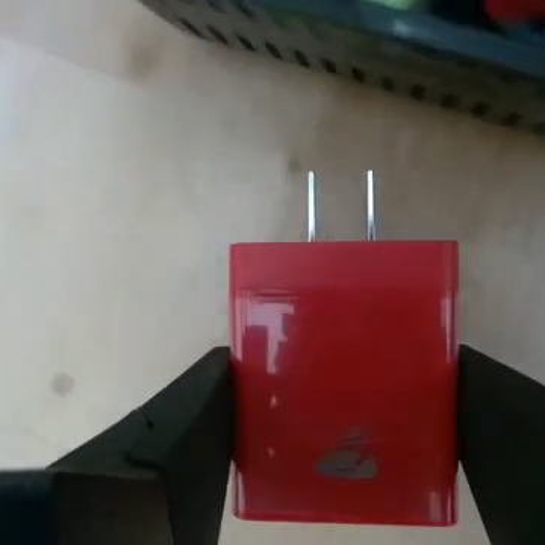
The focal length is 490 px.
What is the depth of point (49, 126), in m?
0.138
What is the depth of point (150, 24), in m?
0.135
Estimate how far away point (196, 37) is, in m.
0.133
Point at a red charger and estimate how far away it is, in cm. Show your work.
Pixel: (342, 305)
Edge pixels: (232, 348), (456, 348)
Apparent size = 456 - 232 = 224 px
True size ~ 4.2 cm
Distance from the camera = focal length * true size / apparent size = 490 * 4.2 / 224 = 9.2 cm
